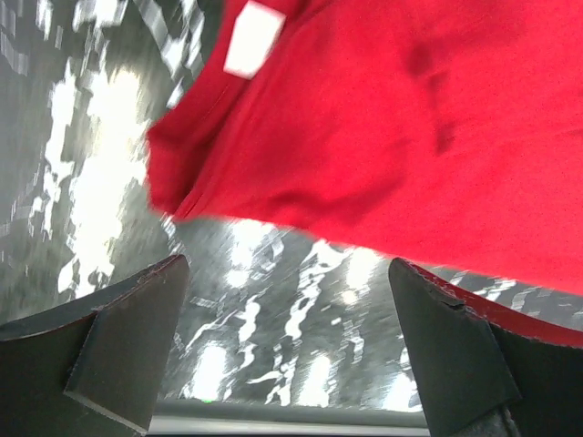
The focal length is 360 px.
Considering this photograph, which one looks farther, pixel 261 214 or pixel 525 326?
pixel 261 214

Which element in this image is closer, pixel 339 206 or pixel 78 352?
pixel 78 352

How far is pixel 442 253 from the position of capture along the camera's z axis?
245mm

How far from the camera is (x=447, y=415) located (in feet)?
0.321

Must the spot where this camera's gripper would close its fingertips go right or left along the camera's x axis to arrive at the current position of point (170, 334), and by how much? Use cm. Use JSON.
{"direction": "left", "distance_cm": 4.3}

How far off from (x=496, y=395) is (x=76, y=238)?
0.208m

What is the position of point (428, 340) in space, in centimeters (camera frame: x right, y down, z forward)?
(4.3, 3.8, 11.1)

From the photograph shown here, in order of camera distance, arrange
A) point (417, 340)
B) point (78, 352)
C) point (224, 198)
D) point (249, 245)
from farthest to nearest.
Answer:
point (249, 245)
point (224, 198)
point (417, 340)
point (78, 352)

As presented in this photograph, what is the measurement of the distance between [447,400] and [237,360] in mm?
183

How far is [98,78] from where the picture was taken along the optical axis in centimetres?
17.4

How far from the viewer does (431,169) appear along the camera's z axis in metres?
0.225

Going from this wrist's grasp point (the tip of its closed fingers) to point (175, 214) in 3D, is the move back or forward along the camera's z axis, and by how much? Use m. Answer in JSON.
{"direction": "forward", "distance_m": 0.042}

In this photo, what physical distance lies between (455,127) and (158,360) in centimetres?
20.6

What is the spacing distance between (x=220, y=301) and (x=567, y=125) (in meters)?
0.261

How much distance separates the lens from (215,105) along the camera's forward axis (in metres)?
0.186

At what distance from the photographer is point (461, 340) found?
3.58 inches

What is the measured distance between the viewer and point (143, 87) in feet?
0.591

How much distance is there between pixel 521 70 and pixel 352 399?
27.0cm

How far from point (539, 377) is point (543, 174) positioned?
236mm

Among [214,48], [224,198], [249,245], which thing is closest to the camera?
[214,48]

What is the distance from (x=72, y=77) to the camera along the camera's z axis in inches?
6.75

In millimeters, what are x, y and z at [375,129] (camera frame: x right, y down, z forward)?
(47, -53, 203)

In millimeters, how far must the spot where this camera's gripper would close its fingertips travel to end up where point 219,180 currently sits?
74

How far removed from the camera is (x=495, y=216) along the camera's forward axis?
0.248 metres

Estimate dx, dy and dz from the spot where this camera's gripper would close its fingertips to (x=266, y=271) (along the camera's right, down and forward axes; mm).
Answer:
(-15, 13, 84)

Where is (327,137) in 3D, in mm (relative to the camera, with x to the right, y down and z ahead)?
(19, -48, 199)
